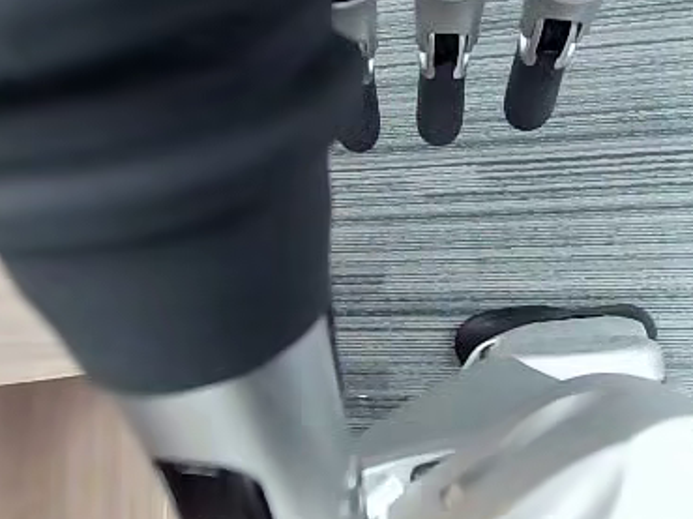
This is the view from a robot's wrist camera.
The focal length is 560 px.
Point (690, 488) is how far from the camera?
9.5 centimetres
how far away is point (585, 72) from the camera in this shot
58.1 centimetres
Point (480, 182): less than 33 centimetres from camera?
no
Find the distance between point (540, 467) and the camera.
10.1 centimetres
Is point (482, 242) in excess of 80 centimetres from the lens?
no
